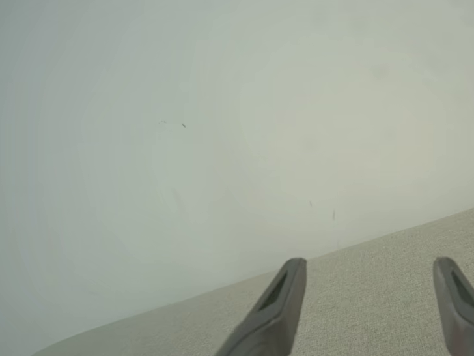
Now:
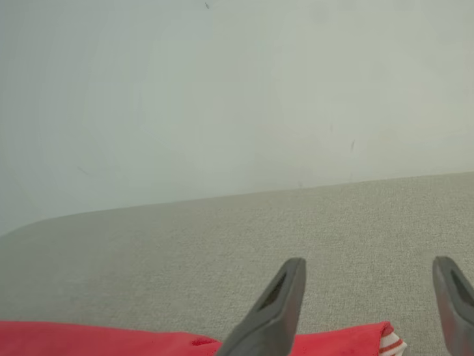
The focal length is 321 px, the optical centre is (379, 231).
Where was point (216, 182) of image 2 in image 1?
[212, 275]
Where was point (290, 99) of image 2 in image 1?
[269, 186]
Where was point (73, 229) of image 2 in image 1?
[80, 349]
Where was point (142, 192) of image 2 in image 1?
[143, 298]
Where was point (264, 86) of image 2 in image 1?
[244, 180]
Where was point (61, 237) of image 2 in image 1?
out of view
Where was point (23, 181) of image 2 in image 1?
[26, 310]
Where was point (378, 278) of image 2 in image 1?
[373, 337]
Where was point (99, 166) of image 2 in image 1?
[99, 282]
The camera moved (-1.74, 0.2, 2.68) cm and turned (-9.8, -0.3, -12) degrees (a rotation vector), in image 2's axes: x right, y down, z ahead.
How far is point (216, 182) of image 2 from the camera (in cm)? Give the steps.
Match in image 1: (212, 275)
Lens distortion: small
Corrected for the turn = (212, 275) rotated by (9.8, 0.3, 12) degrees = (214, 185)
Shift in y = 185 − 182 = 3 px, too small to triangulate
Depth ≈ 63.5 cm
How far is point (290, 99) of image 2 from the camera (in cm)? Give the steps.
Match in image 1: (269, 186)
Lens distortion: small
Corrected for the turn = (269, 186) rotated by (9.8, 0.3, 12) degrees = (284, 105)
Shift in x = 284 − 290 = -6 px, too small to triangulate
Depth ≈ 53.9 cm
